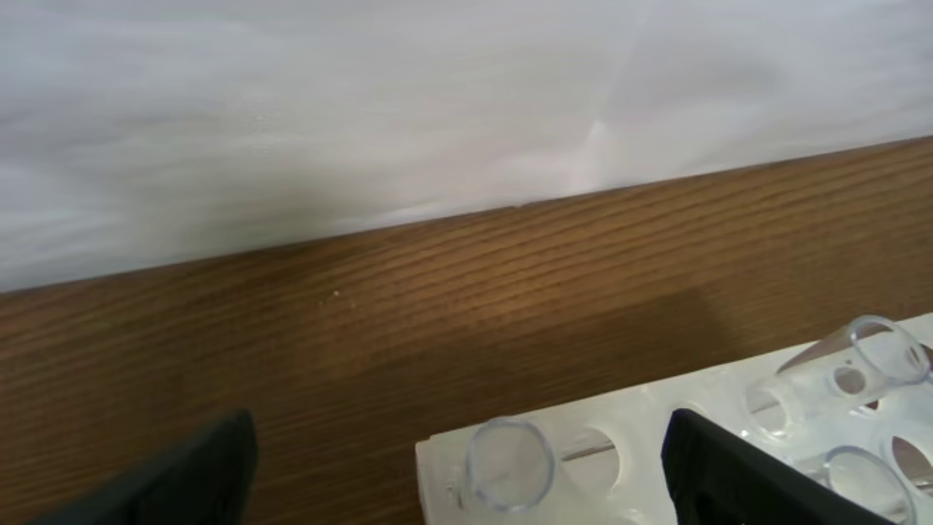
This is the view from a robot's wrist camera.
### What direction, left or right, puts the gripper in line with the rack near (x=653, y=410)?
A: right
B: left
A

### Work out how far the rack near (x=653, y=410) is from the camera's viewpoint.
A: 241 millimeters
B: 422 millimeters
C: 138 millimeters
C

